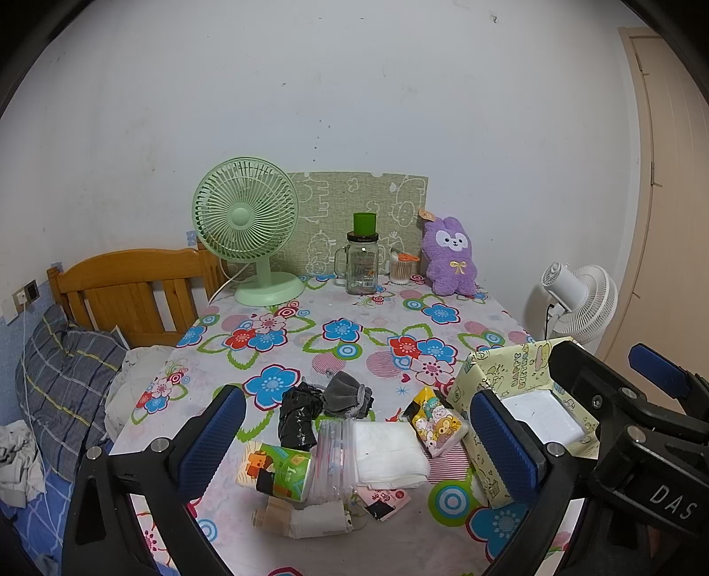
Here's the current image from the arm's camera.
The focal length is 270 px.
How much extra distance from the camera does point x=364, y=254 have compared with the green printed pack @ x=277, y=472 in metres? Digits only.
0.373

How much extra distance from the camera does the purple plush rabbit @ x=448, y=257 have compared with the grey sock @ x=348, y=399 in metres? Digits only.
0.323

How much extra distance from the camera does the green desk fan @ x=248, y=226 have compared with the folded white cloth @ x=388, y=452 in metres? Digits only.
0.212

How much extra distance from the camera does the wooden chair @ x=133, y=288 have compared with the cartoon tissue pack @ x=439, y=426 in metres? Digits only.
0.407

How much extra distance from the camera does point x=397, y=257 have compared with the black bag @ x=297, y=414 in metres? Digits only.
0.388

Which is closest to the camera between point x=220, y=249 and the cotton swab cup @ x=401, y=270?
point x=220, y=249

